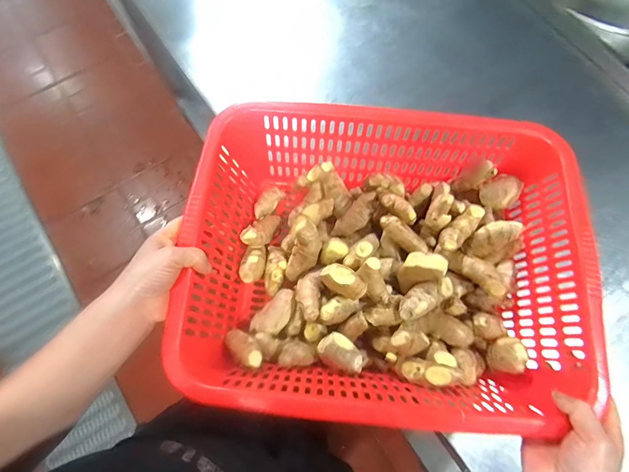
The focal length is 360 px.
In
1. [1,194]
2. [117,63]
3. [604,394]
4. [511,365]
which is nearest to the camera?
[604,394]

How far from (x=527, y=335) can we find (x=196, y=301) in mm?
383

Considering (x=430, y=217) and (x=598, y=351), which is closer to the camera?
(x=598, y=351)

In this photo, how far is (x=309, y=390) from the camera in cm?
35.4

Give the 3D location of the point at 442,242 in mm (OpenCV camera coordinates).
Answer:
(153, 8, 427)

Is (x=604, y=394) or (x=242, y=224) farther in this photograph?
(x=242, y=224)

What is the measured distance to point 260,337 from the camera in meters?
0.418

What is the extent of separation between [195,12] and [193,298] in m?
0.625

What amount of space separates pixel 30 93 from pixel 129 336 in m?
1.859

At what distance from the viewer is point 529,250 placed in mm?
440

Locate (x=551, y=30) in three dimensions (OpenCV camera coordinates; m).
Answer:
(0.420, -0.364, 0.634)

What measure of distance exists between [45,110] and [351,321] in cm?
186.1

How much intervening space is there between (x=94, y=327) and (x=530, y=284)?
0.466 metres

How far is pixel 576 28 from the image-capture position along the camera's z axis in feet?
2.100

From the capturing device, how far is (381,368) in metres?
0.438

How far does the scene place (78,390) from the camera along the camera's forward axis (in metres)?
0.312

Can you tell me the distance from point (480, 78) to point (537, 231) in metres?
0.320

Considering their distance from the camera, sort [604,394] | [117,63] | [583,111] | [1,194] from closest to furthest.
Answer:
[604,394]
[583,111]
[1,194]
[117,63]

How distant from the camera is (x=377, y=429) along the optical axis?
118.8cm

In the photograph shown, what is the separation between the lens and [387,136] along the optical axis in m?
0.447

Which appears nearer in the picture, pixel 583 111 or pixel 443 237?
pixel 443 237

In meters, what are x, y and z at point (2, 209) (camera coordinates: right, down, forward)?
(-1.196, -0.101, 1.376)

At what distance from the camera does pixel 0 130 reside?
1554mm
